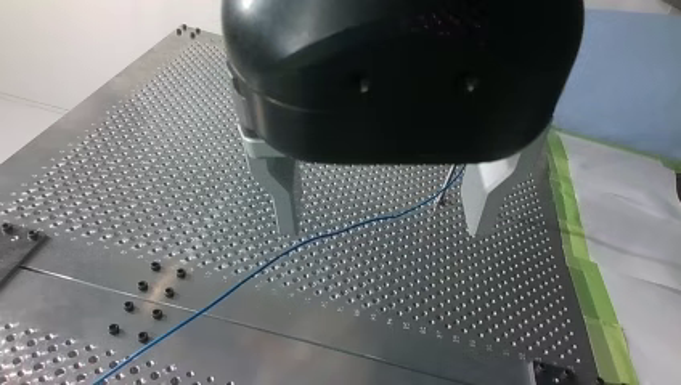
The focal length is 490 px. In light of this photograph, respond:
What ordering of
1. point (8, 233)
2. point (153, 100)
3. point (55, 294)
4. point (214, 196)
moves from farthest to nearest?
point (153, 100) > point (214, 196) > point (8, 233) > point (55, 294)

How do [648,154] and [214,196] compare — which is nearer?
[214,196]

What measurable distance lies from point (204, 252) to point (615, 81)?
3.802 ft

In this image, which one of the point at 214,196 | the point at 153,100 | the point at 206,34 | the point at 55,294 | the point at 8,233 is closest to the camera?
the point at 55,294

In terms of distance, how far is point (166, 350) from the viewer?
0.485m

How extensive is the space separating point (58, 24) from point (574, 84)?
162.8 cm

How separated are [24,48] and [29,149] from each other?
1365 millimetres

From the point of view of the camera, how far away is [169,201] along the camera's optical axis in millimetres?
648

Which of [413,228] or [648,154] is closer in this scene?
[413,228]

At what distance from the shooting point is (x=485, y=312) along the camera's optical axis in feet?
2.014

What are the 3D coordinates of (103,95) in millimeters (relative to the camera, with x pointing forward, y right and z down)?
(805, -398, -184)

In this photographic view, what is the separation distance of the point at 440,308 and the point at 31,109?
6.155 ft

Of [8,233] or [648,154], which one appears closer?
[8,233]

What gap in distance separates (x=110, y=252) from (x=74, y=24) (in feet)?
4.613

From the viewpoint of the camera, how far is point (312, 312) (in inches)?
21.97

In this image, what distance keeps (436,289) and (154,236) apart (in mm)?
356

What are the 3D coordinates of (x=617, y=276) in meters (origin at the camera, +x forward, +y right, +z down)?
(0.726, 0.402, 0.103)

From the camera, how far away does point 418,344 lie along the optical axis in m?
0.555

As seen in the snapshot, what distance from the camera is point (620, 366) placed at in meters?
0.591

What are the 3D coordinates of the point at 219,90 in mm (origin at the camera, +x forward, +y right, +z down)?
(896, -232, -215)

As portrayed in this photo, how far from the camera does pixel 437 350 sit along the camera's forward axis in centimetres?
55.2

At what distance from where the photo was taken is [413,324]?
0.573 metres

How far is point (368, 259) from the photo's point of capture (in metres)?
0.643
